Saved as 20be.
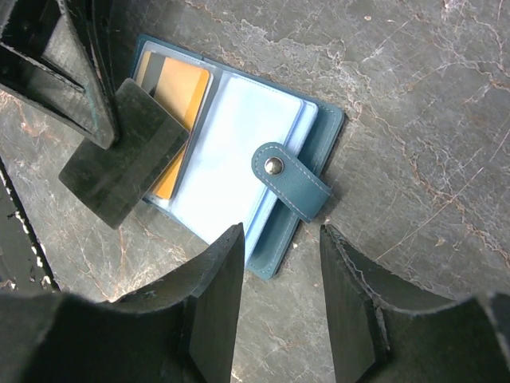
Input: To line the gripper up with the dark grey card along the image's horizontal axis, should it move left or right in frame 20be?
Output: left
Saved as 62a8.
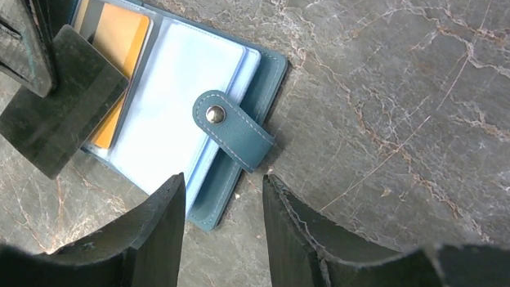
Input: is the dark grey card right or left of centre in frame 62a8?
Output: left
